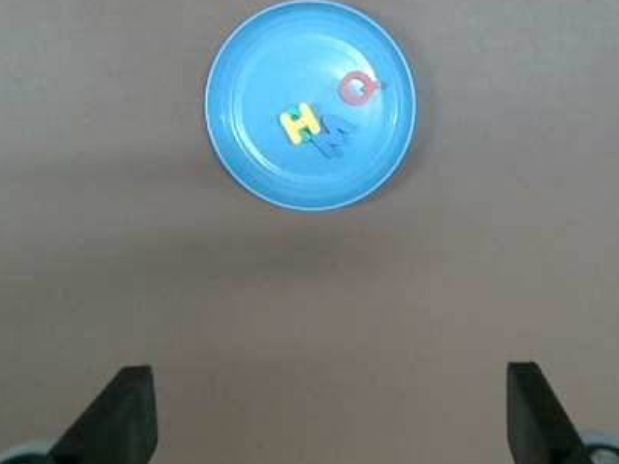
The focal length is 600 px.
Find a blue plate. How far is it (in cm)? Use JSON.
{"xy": [304, 54], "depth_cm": 57.3}
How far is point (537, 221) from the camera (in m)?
0.59
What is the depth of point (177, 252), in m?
0.61
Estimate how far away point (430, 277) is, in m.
0.60
